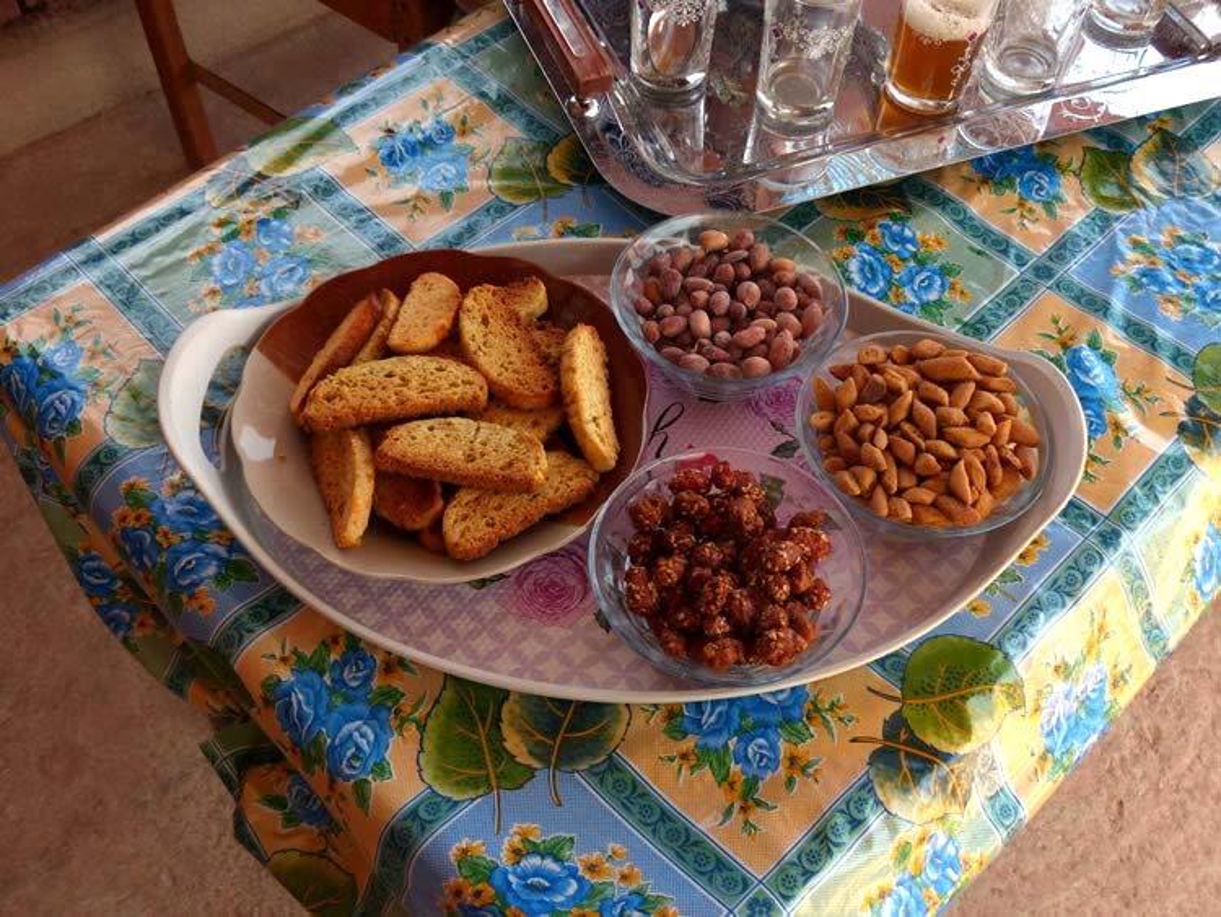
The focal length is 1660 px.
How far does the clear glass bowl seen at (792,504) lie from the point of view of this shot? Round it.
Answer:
88 cm
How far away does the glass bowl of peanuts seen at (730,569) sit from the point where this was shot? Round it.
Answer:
83 cm
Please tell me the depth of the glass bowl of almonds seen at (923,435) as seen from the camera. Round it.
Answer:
88 cm
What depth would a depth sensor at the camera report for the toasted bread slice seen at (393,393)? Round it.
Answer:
87 cm
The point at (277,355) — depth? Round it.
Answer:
91 cm
